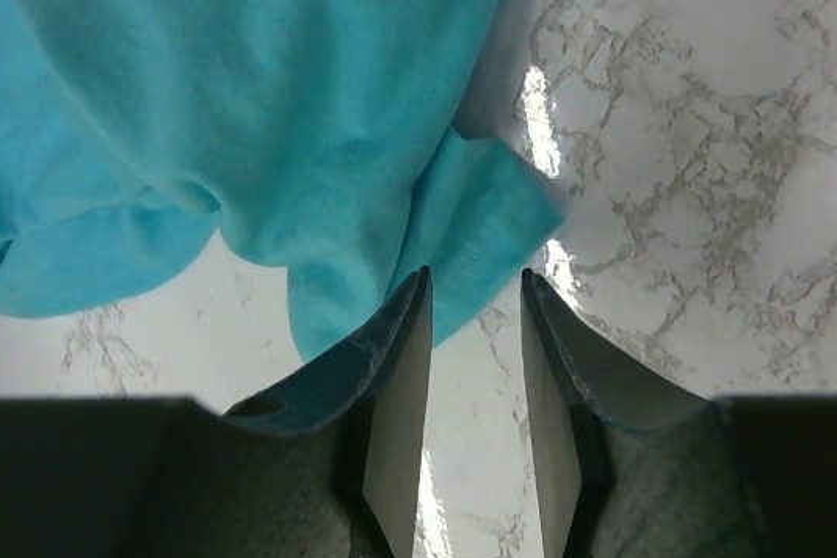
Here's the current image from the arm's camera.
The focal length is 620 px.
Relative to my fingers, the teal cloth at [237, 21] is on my left.
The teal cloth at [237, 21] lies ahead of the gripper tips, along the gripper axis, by 4.1 cm.
